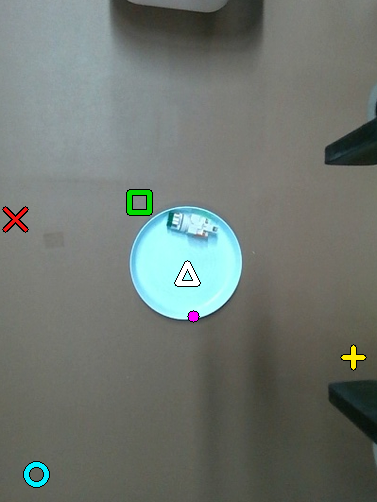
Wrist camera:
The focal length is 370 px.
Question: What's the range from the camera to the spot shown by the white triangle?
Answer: ~61.4 cm

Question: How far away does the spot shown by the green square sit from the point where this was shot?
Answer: ~60.1 cm

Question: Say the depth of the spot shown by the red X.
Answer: ~57.2 cm

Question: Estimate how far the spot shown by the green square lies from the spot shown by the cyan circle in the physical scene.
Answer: ~46.8 cm

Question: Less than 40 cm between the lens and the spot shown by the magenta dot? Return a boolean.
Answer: false

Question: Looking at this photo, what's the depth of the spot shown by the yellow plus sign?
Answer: ~67.3 cm

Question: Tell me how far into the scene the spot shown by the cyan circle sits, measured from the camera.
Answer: ~59.3 cm

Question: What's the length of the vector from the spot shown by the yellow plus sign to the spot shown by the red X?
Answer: ~63.6 cm

